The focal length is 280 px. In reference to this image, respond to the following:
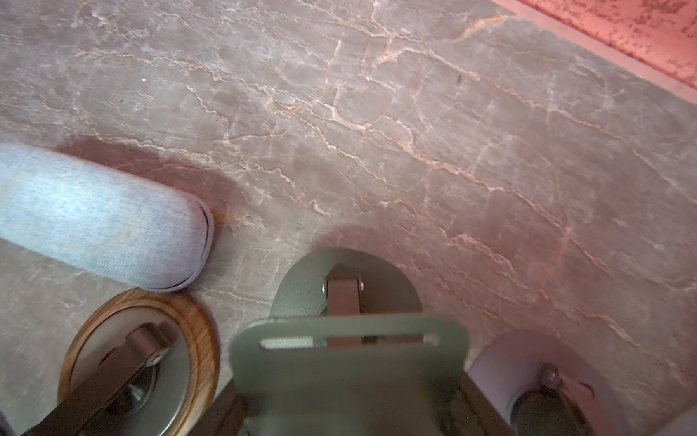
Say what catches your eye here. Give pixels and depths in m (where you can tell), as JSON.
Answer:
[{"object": "wood-rimmed round stand", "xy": [137, 370], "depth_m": 0.144}, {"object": "empty grey metal stand", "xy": [348, 370]}]

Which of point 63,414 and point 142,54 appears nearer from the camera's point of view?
point 63,414

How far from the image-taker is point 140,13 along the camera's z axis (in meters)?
0.24

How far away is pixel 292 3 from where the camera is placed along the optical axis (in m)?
0.23

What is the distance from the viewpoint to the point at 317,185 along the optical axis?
18.9cm

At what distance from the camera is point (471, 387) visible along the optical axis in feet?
0.25

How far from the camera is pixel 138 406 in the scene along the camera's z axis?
0.500ft

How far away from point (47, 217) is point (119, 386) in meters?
0.10

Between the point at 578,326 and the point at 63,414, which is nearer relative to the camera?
the point at 63,414

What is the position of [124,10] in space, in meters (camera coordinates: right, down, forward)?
(-0.196, -0.170, 0.238)

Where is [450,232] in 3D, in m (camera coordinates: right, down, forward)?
(0.064, 0.008, 0.177)

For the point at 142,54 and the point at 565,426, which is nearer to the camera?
the point at 565,426

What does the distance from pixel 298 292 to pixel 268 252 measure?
3.9 cm

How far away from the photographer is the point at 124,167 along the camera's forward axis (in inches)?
7.92

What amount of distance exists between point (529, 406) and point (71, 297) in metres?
0.28

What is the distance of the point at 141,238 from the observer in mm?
154

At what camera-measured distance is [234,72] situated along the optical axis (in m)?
0.21

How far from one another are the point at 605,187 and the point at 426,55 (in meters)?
0.14
